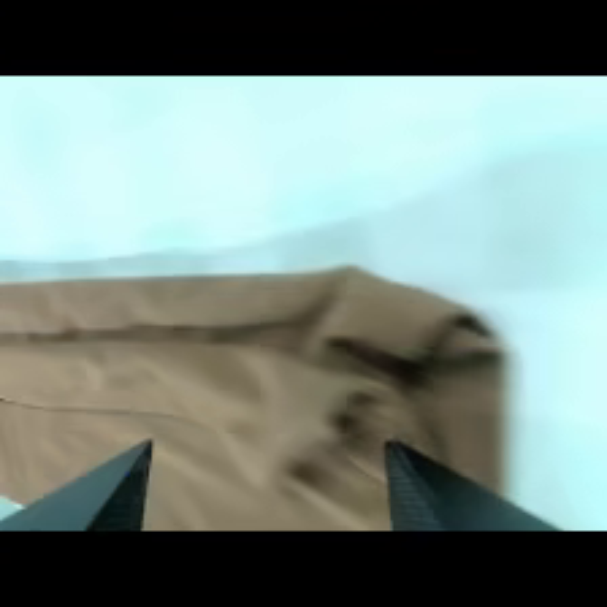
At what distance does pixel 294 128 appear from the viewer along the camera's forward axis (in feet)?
0.686

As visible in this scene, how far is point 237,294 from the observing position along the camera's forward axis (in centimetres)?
25.0

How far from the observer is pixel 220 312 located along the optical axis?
0.839 feet

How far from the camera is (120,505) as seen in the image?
16.3cm

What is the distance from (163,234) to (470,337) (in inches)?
5.57

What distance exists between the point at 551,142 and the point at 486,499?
92 millimetres

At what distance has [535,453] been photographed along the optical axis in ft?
0.641

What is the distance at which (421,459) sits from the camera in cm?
17.8

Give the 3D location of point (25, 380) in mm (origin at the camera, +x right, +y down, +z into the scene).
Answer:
(-143, 26, 373)

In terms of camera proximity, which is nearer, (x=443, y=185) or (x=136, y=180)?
(x=443, y=185)

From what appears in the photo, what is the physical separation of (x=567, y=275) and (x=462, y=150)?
0.045 metres

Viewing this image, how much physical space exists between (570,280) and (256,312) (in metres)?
0.113

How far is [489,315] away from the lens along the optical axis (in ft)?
0.619

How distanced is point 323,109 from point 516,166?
0.064 meters

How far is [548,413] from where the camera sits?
189mm

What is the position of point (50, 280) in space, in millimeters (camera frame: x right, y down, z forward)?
(-118, -31, 342)

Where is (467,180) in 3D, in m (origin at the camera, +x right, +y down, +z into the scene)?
(0.059, -0.045, 0.178)

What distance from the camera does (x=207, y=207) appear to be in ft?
0.819

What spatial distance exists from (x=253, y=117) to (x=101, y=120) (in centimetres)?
8.7

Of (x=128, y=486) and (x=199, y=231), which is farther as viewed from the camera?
(x=199, y=231)

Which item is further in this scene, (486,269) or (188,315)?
(188,315)
